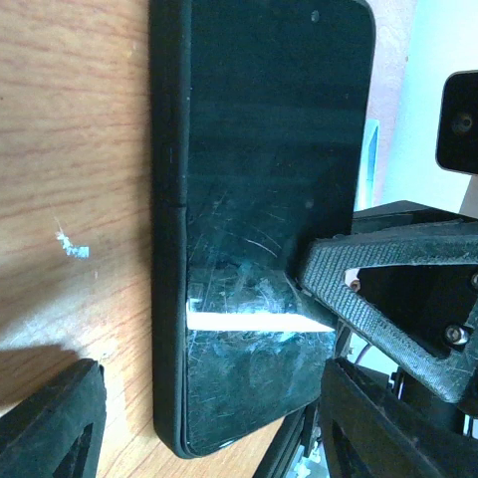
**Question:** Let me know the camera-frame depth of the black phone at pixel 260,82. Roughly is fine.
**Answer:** 105 millimeters

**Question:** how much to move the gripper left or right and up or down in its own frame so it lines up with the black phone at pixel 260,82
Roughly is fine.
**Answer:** 13 millimeters right, then 66 millimeters up

